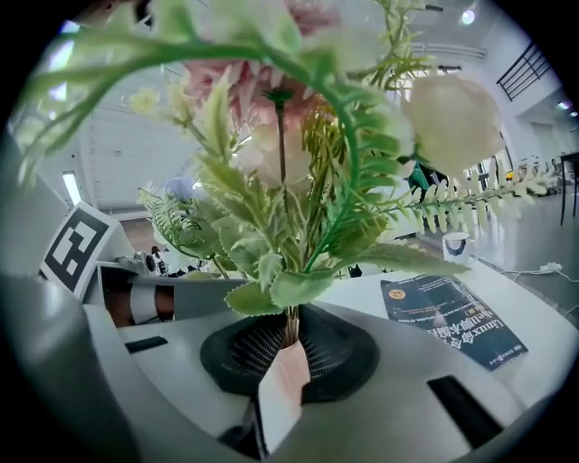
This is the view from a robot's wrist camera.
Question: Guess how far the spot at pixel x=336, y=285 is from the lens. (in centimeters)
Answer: 41.0

